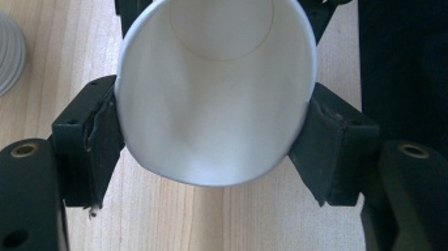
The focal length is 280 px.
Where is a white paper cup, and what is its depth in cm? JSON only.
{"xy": [217, 69], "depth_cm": 12.7}
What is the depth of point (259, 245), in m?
0.18
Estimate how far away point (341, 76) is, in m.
0.19
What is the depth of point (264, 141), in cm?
9.9
